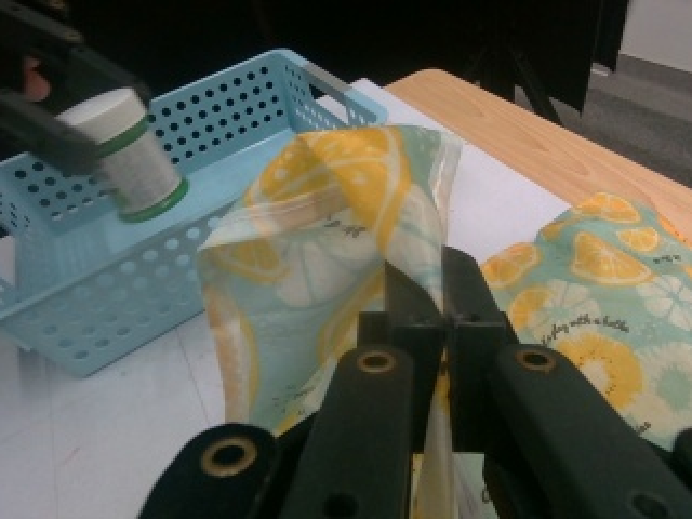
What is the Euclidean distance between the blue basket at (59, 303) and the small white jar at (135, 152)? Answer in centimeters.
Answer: 12.4cm.
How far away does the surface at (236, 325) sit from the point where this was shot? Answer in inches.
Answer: 6.2in.
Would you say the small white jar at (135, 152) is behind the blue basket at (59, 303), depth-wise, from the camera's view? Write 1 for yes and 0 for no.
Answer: 0
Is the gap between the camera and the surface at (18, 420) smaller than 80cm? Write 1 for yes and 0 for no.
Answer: 1
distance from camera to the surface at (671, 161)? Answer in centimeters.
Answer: 124.7cm.
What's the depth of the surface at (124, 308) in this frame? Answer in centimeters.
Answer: 31.7cm.
